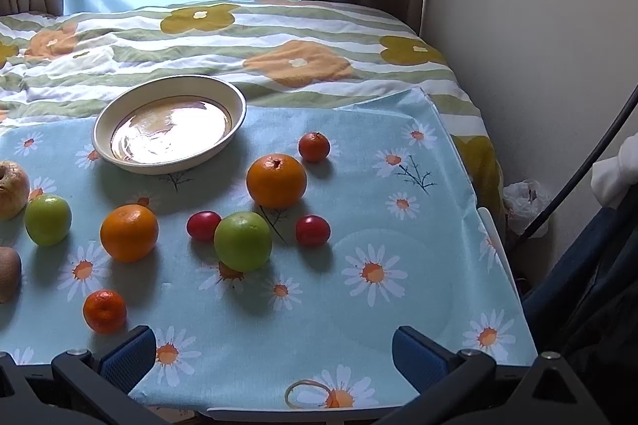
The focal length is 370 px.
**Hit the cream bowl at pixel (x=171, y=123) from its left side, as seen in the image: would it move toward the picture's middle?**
Yes.

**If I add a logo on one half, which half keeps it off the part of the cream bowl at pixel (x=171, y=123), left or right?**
Right.

